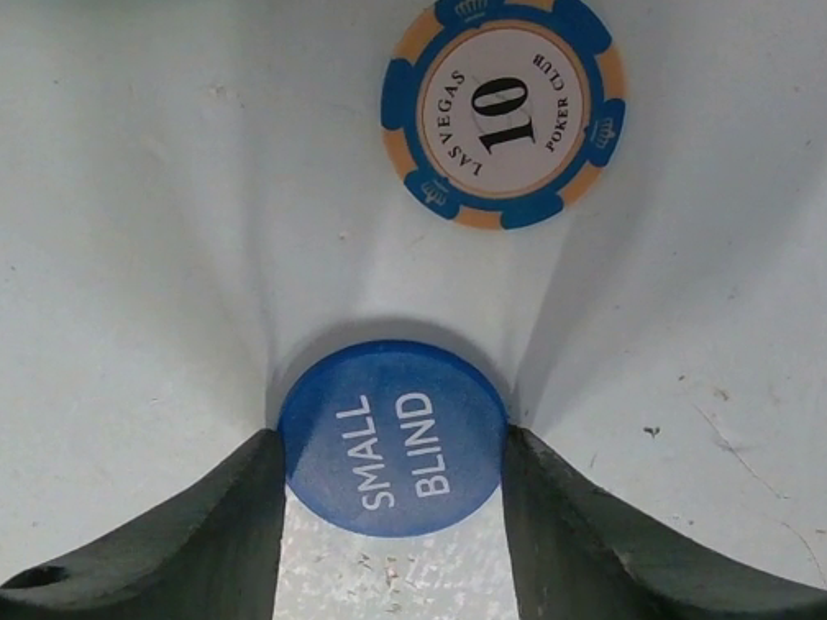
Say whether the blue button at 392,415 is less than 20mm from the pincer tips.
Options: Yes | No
Yes
